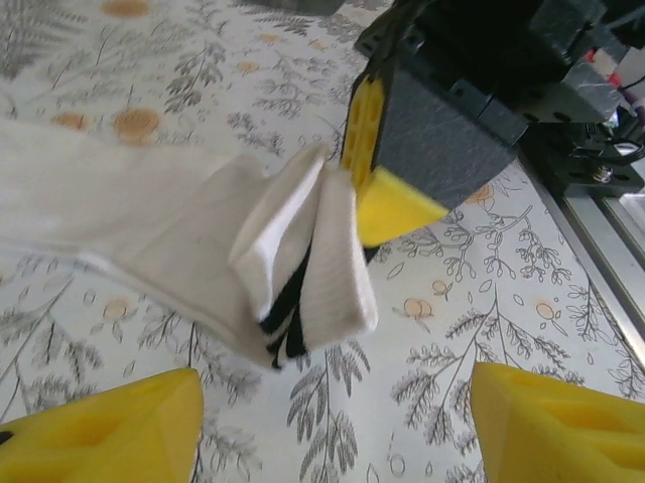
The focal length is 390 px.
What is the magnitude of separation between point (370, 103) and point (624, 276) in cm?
18.3

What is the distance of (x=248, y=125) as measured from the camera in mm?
262

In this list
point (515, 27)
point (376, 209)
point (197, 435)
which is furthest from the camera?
point (376, 209)

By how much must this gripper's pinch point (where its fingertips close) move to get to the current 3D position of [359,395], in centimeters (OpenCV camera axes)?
(1.2, 2.8, 6.4)

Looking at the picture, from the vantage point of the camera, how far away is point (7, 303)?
0.16 metres

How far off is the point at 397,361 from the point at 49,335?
0.469 feet

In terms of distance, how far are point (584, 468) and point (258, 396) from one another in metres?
0.12

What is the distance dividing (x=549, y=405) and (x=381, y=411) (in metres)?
0.10

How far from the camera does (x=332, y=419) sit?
15.0 centimetres

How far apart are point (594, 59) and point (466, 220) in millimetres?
119

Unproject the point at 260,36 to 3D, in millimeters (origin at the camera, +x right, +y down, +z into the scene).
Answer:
(-59, -184, 349)

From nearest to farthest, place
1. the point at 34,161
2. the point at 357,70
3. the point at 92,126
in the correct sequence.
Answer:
the point at 34,161, the point at 92,126, the point at 357,70

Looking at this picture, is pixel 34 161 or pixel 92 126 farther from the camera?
pixel 92 126

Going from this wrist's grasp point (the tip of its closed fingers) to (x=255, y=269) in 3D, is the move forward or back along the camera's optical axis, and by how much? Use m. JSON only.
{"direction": "forward", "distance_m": 0.033}

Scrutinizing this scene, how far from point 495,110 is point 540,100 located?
0.01 metres

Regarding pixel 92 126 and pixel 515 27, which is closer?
pixel 515 27

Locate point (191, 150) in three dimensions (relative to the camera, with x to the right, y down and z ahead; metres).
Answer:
(-0.082, -0.056, 0.238)

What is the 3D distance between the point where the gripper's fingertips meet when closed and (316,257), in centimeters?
4.9

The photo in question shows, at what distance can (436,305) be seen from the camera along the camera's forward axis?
0.19 metres

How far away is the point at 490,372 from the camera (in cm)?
8.3

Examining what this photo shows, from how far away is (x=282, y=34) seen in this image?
14.04 inches

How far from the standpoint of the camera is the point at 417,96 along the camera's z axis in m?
0.13

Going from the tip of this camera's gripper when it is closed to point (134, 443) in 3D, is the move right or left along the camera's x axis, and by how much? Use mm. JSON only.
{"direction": "left", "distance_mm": 34}

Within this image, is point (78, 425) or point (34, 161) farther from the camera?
point (34, 161)

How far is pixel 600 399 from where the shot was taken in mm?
70

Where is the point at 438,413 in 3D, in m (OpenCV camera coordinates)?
(0.045, 0.069, 0.157)

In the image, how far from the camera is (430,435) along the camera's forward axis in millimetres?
151
